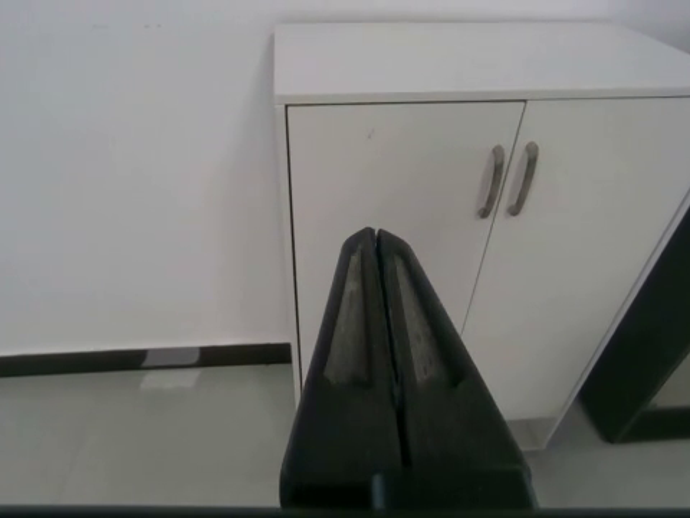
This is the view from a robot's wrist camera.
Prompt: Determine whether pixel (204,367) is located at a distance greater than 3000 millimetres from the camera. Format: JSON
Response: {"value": false}

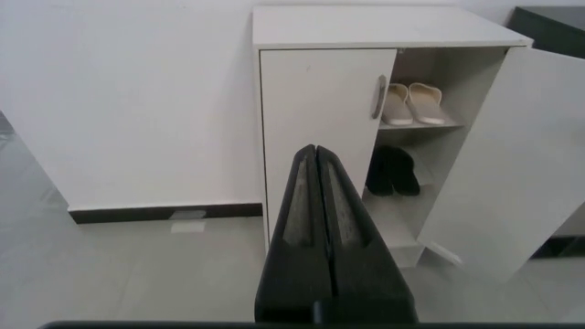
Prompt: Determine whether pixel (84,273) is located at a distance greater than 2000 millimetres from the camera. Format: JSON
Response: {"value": false}

